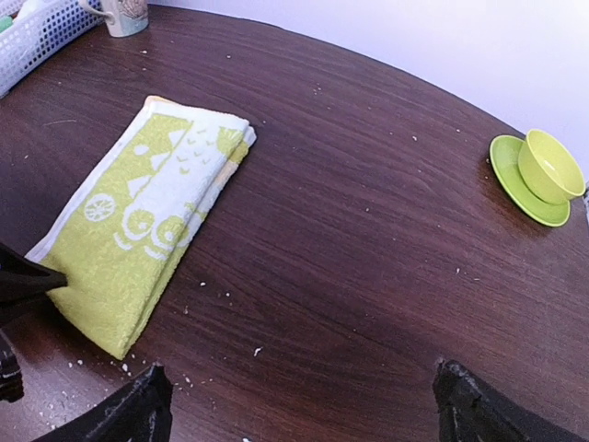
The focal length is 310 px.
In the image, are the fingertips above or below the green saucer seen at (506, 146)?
below

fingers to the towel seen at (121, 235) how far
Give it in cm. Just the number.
20.3

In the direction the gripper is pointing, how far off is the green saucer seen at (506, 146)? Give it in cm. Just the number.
31.5

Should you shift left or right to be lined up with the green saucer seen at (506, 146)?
right

